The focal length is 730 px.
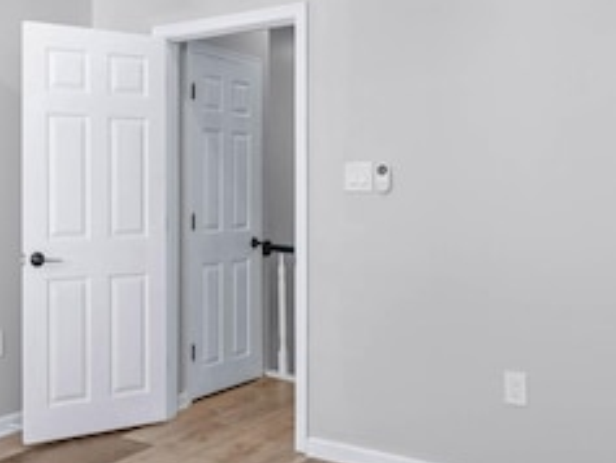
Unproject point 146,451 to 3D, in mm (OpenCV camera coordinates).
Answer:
(-790, 1047, 3487)

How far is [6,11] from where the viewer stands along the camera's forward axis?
11.5ft

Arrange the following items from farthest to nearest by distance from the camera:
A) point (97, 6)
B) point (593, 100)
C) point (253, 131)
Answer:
point (253, 131) > point (97, 6) > point (593, 100)

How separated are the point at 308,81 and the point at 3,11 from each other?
1.59 metres

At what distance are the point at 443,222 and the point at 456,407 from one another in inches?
30.7

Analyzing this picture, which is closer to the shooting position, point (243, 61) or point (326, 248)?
point (326, 248)

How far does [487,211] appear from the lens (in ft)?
10.6

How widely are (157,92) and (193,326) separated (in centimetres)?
139

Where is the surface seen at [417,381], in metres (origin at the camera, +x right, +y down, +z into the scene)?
(0.44, 0.64, 3.41)

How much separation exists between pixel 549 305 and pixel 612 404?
410 mm

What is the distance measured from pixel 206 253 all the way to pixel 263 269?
68cm

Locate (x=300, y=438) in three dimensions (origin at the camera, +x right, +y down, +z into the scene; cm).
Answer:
(-7, 97, 361)

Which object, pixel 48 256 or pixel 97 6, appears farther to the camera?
pixel 97 6

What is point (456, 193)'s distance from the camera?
3.29m

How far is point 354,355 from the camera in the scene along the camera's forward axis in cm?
352

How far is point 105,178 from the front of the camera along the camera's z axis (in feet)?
12.0

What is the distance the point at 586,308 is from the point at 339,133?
1.23 meters

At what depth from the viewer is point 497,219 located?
3.23 metres

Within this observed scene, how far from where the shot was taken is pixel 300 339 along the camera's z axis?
3621mm

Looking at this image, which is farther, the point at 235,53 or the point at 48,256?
the point at 235,53

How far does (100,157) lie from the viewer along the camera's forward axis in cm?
362

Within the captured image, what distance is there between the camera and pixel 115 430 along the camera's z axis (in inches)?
147

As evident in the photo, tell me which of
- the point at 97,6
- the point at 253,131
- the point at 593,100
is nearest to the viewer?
the point at 593,100
